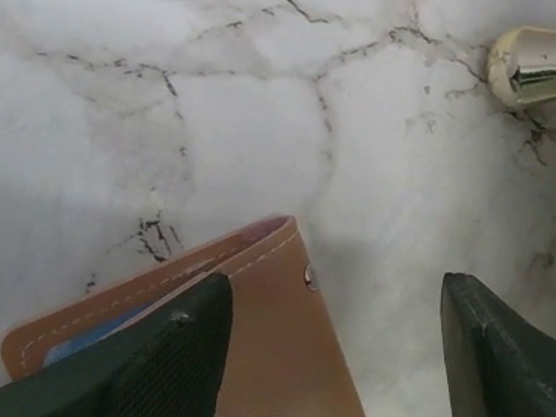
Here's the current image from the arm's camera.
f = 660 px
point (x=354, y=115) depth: 18.0 cm.
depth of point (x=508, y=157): 21.3 cm.
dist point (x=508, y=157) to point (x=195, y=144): 11.1 cm.
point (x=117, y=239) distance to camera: 15.2 cm.
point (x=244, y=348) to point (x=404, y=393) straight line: 6.8 cm.
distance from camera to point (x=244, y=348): 15.5 cm.
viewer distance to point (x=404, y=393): 19.9 cm.
